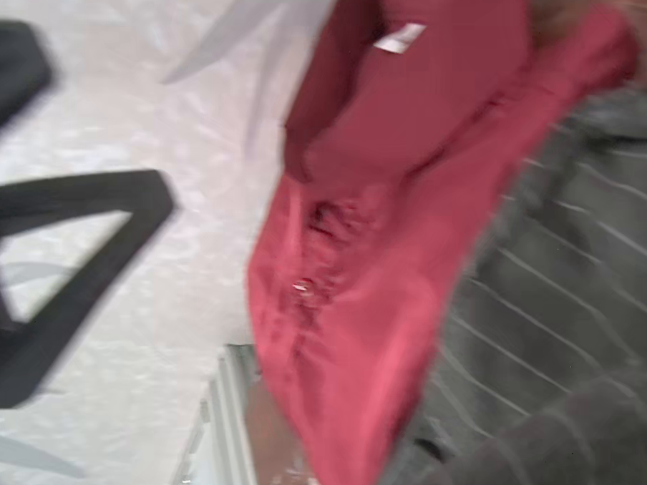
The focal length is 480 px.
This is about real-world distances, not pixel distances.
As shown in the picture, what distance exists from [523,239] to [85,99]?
13.36 inches

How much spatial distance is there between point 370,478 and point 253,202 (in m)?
0.286

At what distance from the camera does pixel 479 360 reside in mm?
131

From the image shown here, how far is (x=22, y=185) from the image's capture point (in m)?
0.177

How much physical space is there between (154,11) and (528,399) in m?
0.341

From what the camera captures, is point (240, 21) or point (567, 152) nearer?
point (567, 152)

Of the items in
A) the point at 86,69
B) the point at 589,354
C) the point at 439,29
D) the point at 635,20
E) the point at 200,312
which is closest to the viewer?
the point at 589,354

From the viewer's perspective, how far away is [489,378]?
129 mm

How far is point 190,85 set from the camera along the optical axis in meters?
0.391

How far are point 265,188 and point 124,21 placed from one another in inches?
5.54

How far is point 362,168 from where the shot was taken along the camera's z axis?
0.771ft

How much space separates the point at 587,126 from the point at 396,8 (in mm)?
186

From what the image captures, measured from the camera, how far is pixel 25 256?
424 mm

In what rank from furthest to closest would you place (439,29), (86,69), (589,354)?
(86,69) → (439,29) → (589,354)

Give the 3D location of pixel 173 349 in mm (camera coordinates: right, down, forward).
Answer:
(-136, 99, 502)

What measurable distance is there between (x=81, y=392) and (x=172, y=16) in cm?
32.5

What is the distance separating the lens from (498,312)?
0.129 metres

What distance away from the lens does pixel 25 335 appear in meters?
0.166

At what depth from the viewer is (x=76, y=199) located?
0.174 m

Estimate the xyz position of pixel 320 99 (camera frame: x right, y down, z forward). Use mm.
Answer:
(2, -76, 295)

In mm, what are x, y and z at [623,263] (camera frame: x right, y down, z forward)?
(78, 5, 112)

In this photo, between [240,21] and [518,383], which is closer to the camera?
[518,383]

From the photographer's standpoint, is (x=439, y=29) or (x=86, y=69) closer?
(x=439, y=29)
